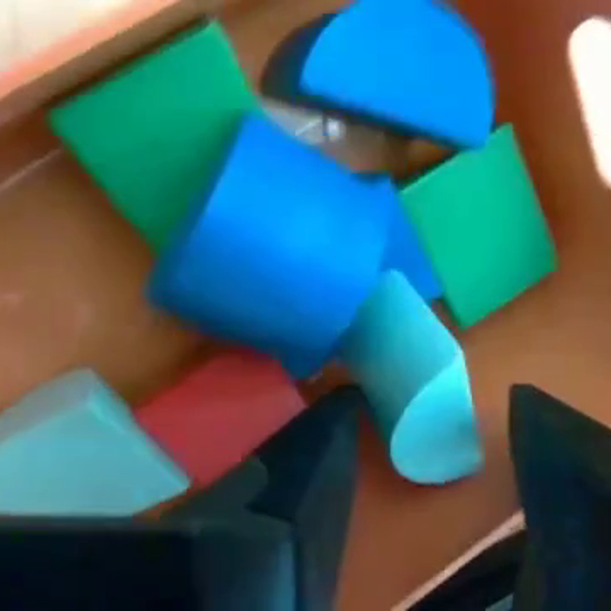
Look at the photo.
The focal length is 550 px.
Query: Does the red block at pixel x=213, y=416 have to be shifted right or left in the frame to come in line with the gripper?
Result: Right
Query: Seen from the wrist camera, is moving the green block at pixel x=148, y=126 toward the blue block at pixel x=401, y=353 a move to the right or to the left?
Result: Right
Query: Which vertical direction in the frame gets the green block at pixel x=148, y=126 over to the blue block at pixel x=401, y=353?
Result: Down
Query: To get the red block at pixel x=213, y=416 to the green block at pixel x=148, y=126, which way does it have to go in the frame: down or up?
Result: Up
